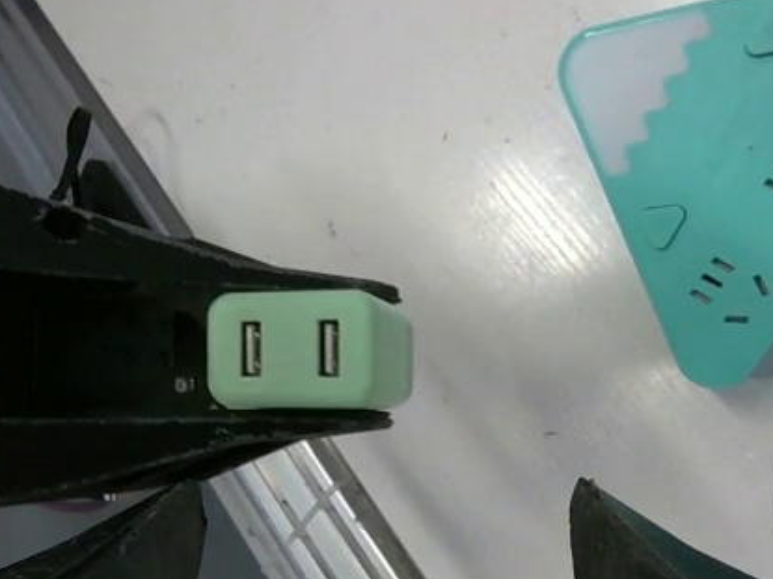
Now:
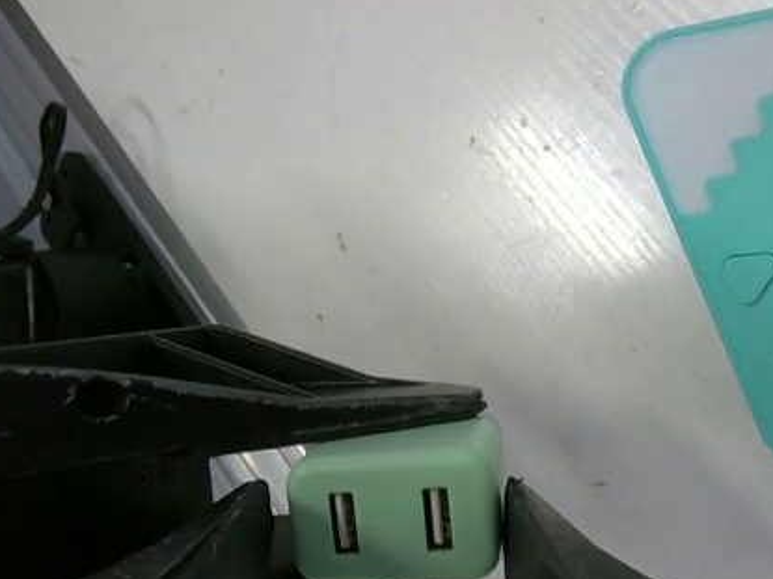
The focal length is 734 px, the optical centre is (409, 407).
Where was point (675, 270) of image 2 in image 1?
[613, 241]
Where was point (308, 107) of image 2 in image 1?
[307, 113]
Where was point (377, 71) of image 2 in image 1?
[366, 81]
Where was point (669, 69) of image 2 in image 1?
[595, 57]
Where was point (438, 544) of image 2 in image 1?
moved
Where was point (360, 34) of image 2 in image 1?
[353, 50]
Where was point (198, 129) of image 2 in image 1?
[210, 136]
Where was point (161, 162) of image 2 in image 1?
[175, 167]
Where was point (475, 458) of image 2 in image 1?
moved
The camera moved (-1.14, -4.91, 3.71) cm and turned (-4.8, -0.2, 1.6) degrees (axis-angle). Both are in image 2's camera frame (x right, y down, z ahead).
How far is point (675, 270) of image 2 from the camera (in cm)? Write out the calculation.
Match in image 1: (613, 241)
Lens distortion: small
Without the rotation = (613, 241) rotated by (4.8, 0.2, -1.6) degrees = (615, 169)
Shift in y = 169 - 270 = -101 px
Pixels from centre = 169 - 407 = -238 px
Depth = (focal length * move down - pixels from centre * move ahead) / shift = (734 * (-4.91) - (-238) * 3.71) / (-101) = (-3603.94 - (-882.98)) / (-101) = -2720.96 / (-101) = 26.9 cm
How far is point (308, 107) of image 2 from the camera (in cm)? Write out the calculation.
Match in image 1: (307, 113)
Lens distortion: small
Without the rotation = (307, 113) rotated by (4.8, 0.2, -1.6) degrees = (296, 42)
Shift in y = 42 - 107 = -65 px
Pixels from centre = 42 - 407 = -365 px
Depth = (focal length * move down - pixels from centre * move ahead) / shift = (734 * (-4.91) - (-365) * 3.71) / (-65) = (-3603.94 - (-1354.15)) / (-65) = -2249.79 / (-65) = 34.6 cm
